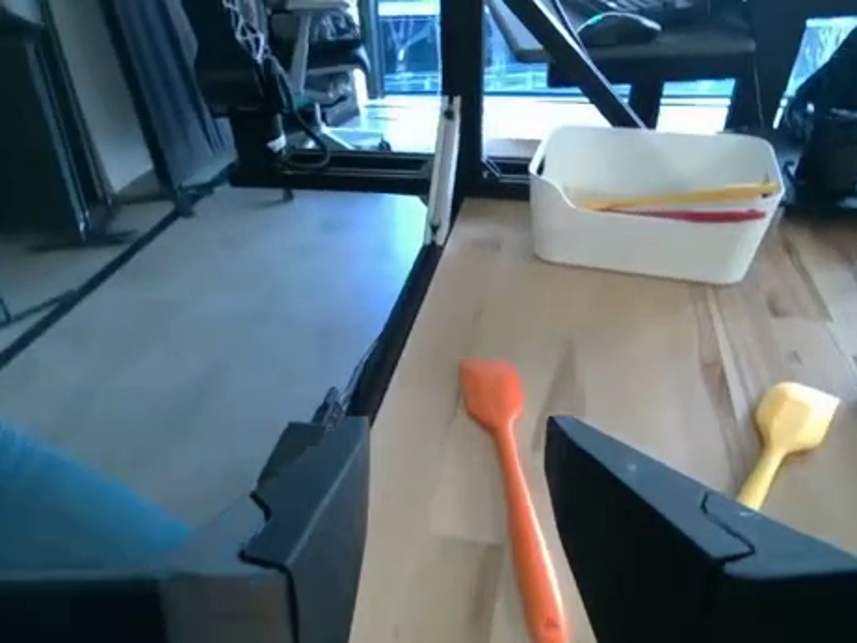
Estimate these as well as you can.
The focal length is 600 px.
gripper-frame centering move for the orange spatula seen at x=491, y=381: 4.5 centimetres to the right, 11.8 centimetres down
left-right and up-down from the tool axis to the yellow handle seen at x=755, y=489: 18.0 centimetres to the right, 14.0 centimetres down
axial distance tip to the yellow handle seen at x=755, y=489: 18.1 centimetres
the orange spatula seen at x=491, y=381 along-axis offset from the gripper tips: 27.6 centimetres
